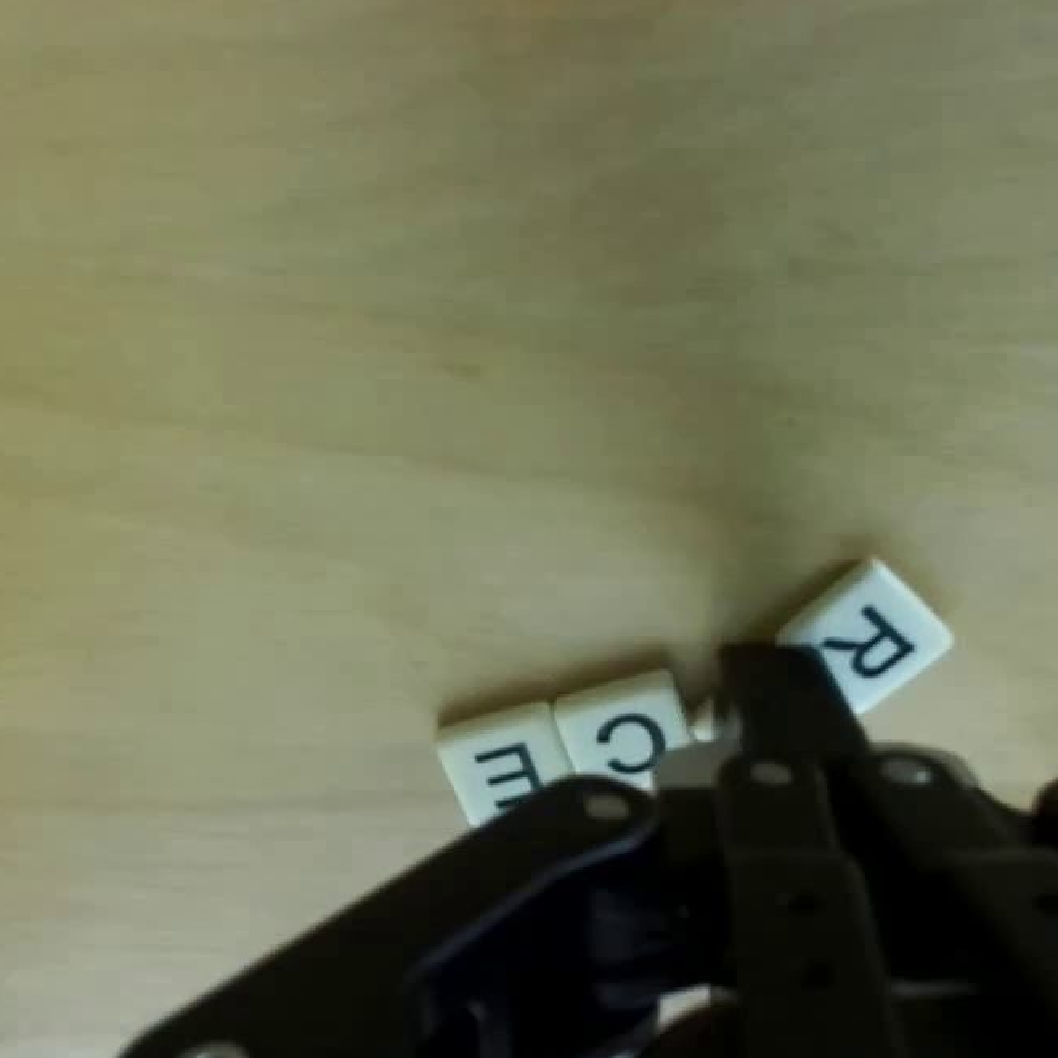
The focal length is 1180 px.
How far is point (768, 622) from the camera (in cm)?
17.1
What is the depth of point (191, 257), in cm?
14.1
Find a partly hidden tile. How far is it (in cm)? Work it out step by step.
Position in the image: (503, 758)
Opposite edges: (450, 781), (558, 735)
Size in the image = sqrt((558 - 450)**2 + (781 - 735)**2) = 117 px
Real size ~ 1.8 cm
Distance = focal length * real size / size in the image = 1180 * 1.8 / 117 = 18.2 cm
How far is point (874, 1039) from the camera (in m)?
0.080
